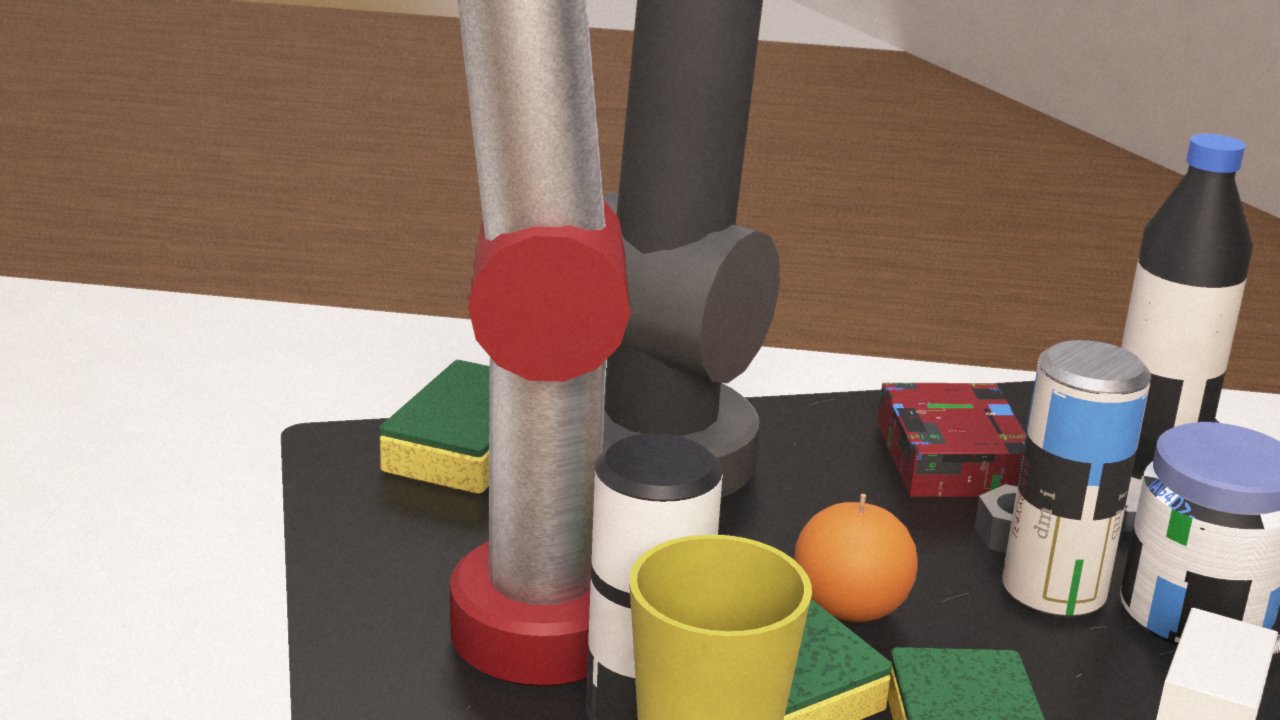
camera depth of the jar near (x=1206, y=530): 773 mm
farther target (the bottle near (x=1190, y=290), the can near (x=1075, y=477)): the bottle
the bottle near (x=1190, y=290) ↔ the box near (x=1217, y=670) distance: 291 mm
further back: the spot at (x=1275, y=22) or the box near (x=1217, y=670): the spot at (x=1275, y=22)
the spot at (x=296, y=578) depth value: 828 mm
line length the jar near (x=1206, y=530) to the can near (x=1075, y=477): 64 mm
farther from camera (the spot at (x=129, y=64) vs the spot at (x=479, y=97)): the spot at (x=129, y=64)
